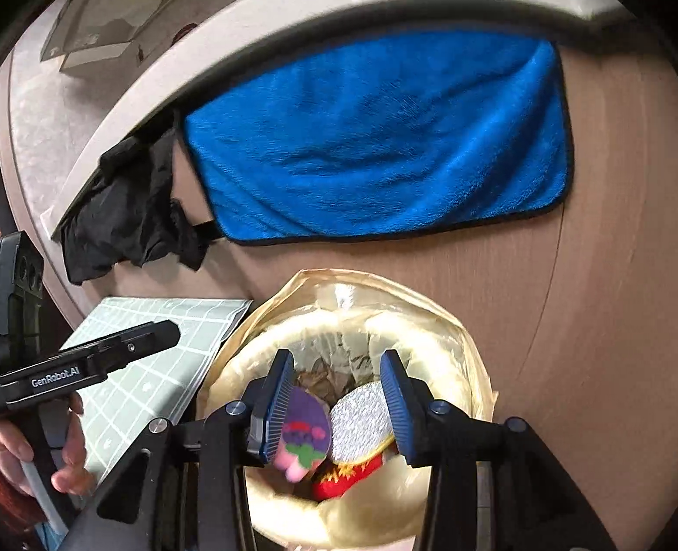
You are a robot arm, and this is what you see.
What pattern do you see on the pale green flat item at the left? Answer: It has a grid of light lines on it.
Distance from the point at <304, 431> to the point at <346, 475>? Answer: 6.3 cm
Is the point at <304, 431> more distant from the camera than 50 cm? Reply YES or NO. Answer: NO
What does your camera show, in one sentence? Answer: It shows a gripper reaching over a plastic-lined bin with colourful items inside, with a blue towel hanging on a wood-look panel behind it.
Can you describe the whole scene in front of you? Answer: My gripper's two dark jaws are over a bin lined with a shiny yellowish plastic bag, which holds a few colourful items, including a purple one, a silvery one and a red one. Behind the bin, a blue towel and a black cloth hang against a wood-look panel. On the left, a hand holds another black gripper device near a pale green sheet or board with a grid on it.
